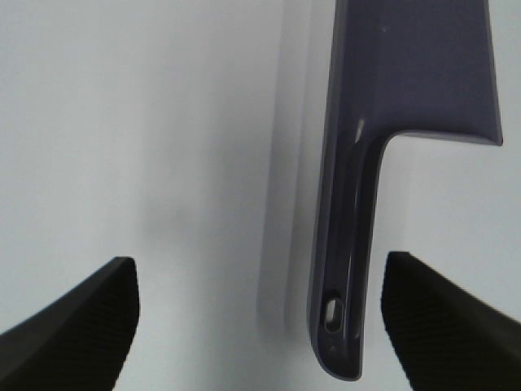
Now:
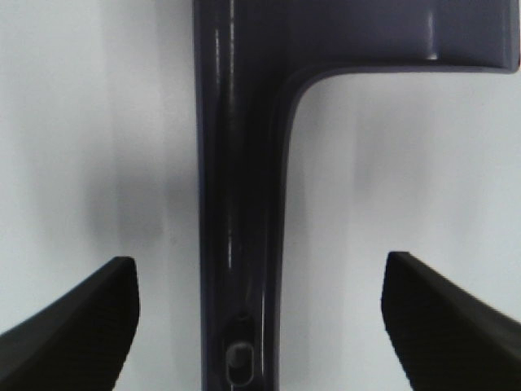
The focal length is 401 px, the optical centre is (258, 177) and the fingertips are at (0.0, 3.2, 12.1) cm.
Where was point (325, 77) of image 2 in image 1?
[396, 136]
